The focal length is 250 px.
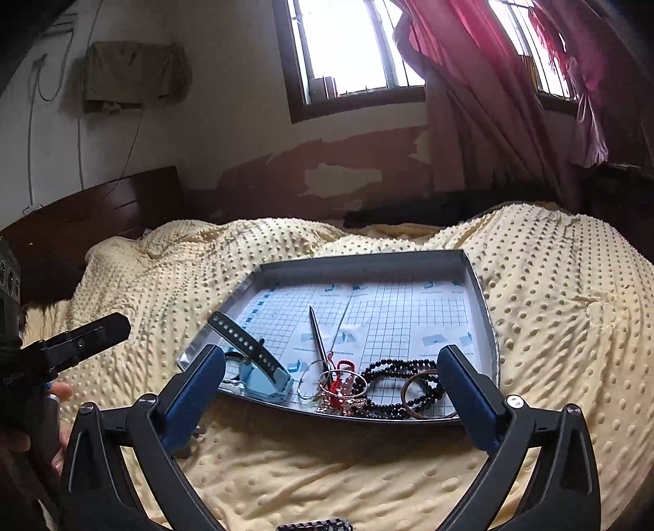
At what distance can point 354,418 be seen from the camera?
16.8 centimetres

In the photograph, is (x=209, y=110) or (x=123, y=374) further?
(x=209, y=110)

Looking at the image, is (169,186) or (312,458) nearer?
(312,458)

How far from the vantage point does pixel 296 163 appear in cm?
115.1

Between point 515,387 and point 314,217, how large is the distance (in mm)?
1181

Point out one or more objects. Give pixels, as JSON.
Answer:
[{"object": "brown bangle", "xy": [421, 392]}]

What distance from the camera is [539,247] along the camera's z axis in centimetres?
29.3

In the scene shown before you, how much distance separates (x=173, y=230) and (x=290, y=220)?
55.6 centimetres

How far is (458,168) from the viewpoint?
85.1cm

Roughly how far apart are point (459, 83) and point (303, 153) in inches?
31.92

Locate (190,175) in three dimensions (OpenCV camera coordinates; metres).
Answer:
(-0.899, -0.657, 1.369)

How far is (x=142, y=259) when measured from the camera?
69.7 centimetres

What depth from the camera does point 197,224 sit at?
861 millimetres

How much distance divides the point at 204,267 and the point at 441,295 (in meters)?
0.485

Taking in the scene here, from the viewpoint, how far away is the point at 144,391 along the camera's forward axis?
9.08 inches

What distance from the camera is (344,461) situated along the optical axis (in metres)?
0.161

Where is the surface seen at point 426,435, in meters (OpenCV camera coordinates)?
(0.078, 0.127, 0.159)

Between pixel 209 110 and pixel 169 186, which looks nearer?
pixel 209 110
